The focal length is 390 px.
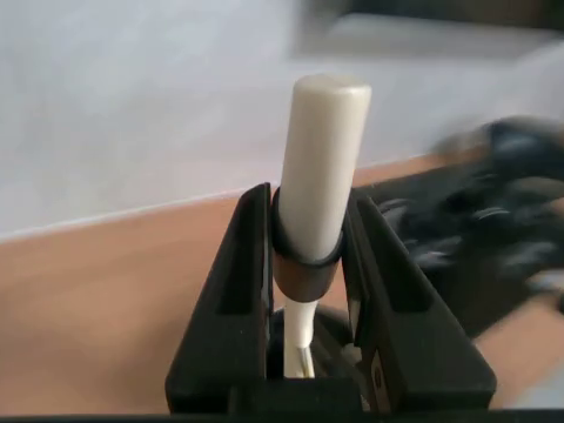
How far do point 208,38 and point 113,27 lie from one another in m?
0.15

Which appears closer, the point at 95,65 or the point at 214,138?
the point at 95,65

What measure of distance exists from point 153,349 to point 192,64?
444mm

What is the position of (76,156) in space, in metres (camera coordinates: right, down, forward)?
(-0.333, -0.089, 0.610)

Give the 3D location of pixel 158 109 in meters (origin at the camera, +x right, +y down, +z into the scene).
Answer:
(-0.210, -0.172, 0.639)

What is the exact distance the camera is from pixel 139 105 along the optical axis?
0.61m

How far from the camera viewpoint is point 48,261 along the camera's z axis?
1.913ft

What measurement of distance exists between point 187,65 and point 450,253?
23.05 inches

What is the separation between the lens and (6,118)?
51.6 centimetres

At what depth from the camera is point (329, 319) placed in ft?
1.22

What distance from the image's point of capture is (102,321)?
20.75 inches

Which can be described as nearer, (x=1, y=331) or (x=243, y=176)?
(x=1, y=331)

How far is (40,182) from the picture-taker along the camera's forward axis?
1.977 feet

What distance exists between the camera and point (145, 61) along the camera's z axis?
57.5cm

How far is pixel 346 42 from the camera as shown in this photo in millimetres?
759

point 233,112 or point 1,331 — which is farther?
point 233,112

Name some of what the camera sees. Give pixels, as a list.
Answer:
- knife (320, 153)

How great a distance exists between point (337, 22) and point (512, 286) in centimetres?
59.0
